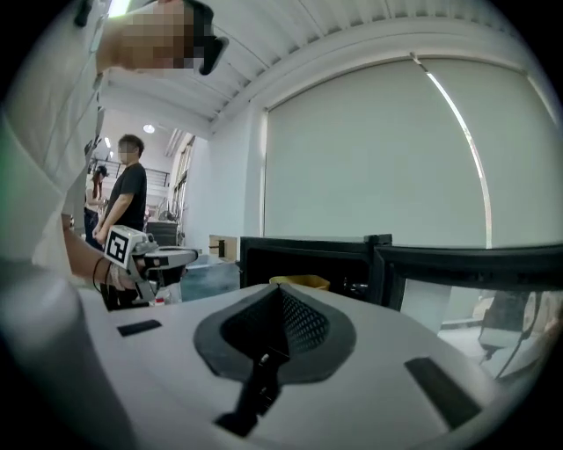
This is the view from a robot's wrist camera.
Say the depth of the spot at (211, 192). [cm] 160.5
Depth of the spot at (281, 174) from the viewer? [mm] 1194
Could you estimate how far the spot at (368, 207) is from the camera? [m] 0.743
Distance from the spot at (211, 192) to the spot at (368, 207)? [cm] 171.5
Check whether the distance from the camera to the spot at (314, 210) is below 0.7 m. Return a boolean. false
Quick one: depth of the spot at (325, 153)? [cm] 93.3
